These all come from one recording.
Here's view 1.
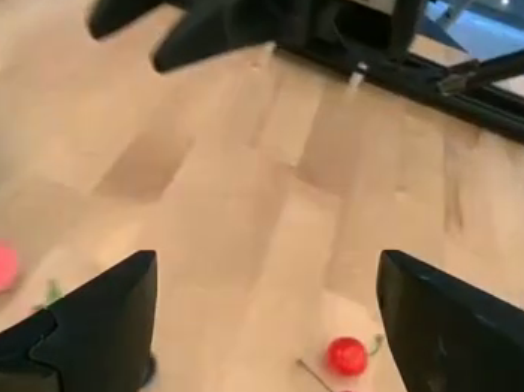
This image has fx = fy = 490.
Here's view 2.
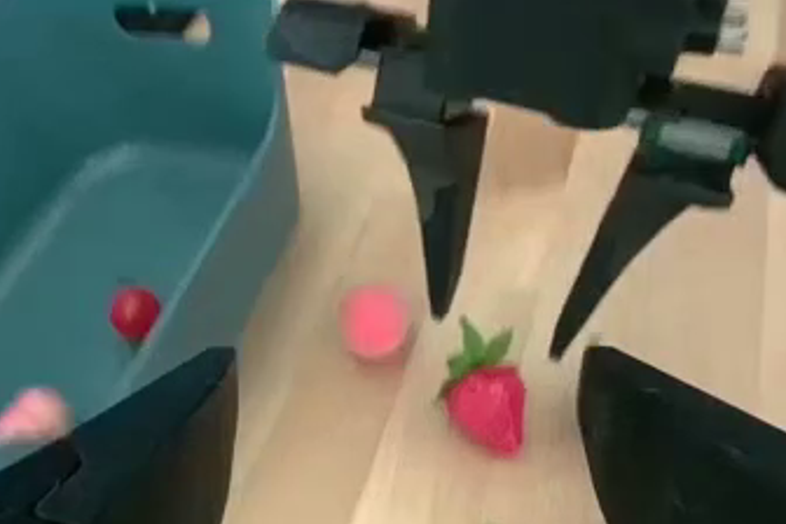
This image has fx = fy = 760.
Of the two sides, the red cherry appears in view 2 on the left.
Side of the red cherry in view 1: right.
